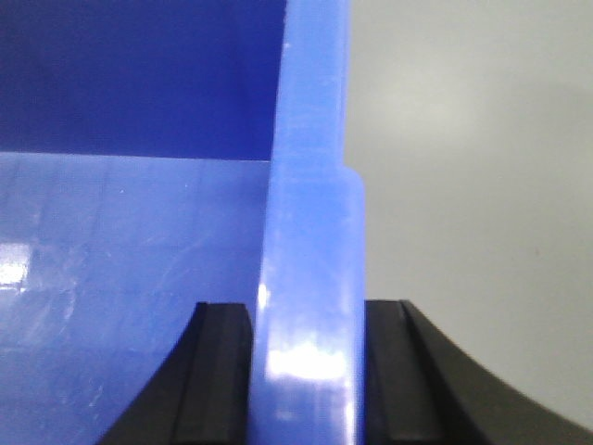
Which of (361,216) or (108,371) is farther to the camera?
(108,371)

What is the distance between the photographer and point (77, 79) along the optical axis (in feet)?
0.745

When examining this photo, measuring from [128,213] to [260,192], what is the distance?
0.081 m

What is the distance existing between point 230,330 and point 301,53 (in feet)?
0.228

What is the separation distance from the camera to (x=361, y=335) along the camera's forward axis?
0.298ft

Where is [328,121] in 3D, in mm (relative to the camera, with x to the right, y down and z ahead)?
(8, -20, 109)

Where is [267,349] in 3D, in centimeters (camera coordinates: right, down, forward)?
(-0.5, 2.6, 8.6)

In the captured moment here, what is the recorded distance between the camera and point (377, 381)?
86mm

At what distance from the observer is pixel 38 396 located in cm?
24.5

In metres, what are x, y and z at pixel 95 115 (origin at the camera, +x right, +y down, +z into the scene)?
(-0.110, -0.051, 0.255)

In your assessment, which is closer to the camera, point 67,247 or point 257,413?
point 257,413

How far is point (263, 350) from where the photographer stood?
0.086 m

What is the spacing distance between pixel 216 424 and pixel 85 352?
21.0 centimetres

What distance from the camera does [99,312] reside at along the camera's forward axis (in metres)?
0.260

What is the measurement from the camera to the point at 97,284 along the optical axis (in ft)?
0.872

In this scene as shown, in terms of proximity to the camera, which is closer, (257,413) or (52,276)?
(257,413)

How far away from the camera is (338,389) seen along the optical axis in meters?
0.083

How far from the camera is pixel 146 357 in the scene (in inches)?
9.85

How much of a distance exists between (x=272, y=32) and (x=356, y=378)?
0.499ft

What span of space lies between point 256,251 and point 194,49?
0.117m

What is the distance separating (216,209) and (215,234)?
1.6 centimetres

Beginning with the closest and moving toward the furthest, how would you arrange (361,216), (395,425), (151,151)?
(395,425) → (361,216) → (151,151)

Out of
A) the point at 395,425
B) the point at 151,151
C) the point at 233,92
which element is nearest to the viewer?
the point at 395,425
